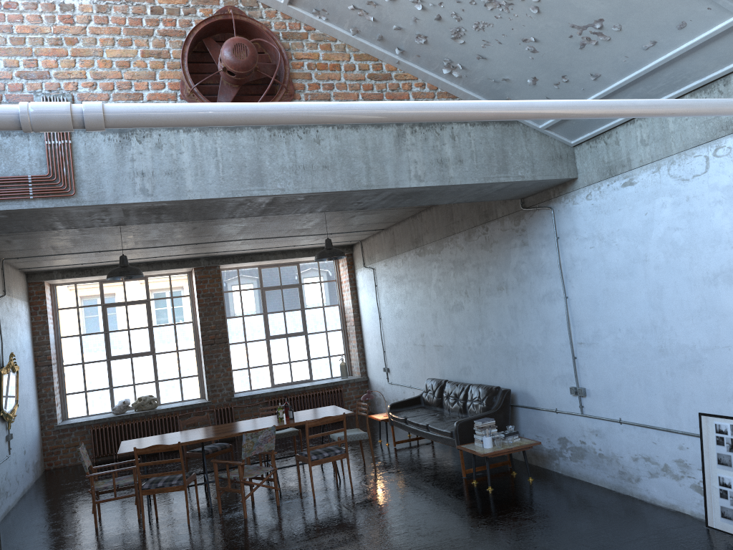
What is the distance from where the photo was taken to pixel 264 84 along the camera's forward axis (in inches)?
256

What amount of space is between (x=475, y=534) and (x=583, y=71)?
442 centimetres

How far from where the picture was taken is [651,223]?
6025 mm

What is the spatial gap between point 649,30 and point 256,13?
3.51m

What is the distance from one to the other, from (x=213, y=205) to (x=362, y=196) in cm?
149

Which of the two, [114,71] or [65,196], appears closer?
[65,196]

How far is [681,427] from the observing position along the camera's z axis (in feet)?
19.4

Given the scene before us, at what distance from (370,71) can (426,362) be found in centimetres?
621

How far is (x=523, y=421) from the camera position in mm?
8496

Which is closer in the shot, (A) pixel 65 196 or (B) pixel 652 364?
(A) pixel 65 196

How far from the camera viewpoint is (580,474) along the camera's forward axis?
743 centimetres

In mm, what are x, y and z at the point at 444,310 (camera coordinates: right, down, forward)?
(1281, 584, 10468)

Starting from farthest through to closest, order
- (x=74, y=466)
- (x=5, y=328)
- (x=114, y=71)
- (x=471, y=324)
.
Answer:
(x=74, y=466) > (x=5, y=328) > (x=471, y=324) > (x=114, y=71)

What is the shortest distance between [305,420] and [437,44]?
17.2 ft

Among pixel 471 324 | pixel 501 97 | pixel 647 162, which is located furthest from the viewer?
pixel 471 324

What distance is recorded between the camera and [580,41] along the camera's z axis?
208 inches

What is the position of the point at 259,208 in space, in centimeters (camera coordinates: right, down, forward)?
(-109, -67, 645)

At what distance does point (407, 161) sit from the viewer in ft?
20.8

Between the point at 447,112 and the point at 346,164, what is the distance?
10.8 ft

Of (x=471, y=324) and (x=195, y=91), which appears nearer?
(x=195, y=91)

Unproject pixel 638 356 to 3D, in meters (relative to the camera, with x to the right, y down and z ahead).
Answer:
(2.72, 0.82, 6.35)

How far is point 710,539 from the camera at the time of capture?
5312mm

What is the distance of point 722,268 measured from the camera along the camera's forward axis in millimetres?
5324
